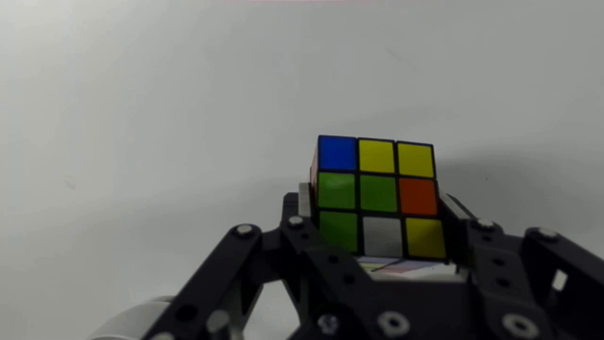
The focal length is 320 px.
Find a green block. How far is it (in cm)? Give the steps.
Location: (378, 187)
Edges: (360, 193), (396, 193)
Span in pixels = 396 - 360 = 36 px
Actual span ≈ 1.7 cm
Depth = focal length × actual span / span in pixels = 320 × 1.7 / 36 = 15.1 cm
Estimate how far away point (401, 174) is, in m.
0.153
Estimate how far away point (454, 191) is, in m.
0.252
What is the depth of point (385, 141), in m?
0.160
